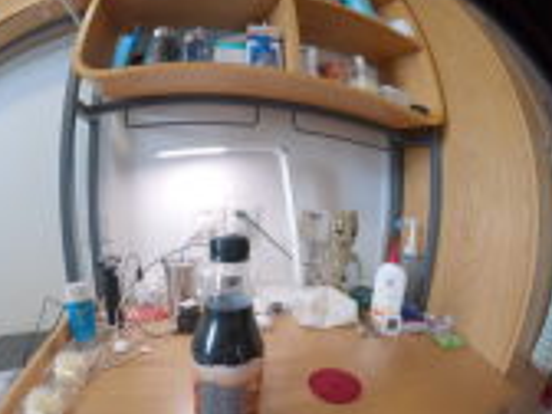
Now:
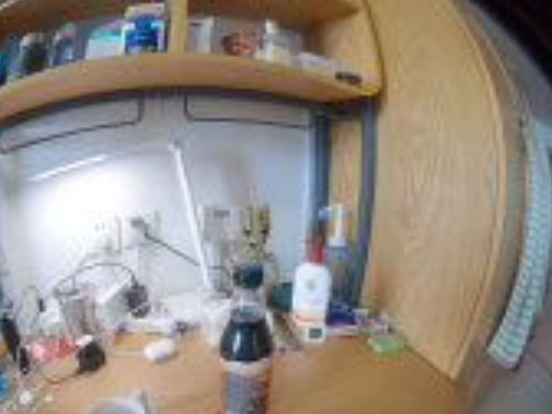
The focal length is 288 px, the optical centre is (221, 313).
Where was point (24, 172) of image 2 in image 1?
[142, 151]
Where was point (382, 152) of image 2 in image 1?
[447, 175]
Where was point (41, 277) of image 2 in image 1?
[142, 249]
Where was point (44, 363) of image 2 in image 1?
[140, 321]
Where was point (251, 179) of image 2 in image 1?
[340, 190]
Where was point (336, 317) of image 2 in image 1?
[409, 315]
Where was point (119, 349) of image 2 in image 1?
hidden
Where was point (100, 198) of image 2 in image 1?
[210, 188]
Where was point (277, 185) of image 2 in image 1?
[361, 199]
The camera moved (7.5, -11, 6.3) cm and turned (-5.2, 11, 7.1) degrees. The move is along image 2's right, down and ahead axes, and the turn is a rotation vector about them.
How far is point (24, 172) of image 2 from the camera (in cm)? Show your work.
Same point in image 1: (142, 151)
Lens distortion: too large to triangulate
Depth ≈ 47.6 cm
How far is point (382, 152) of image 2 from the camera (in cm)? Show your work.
Same point in image 1: (447, 175)
Lens distortion: too large to triangulate
Depth ≈ 47.6 cm
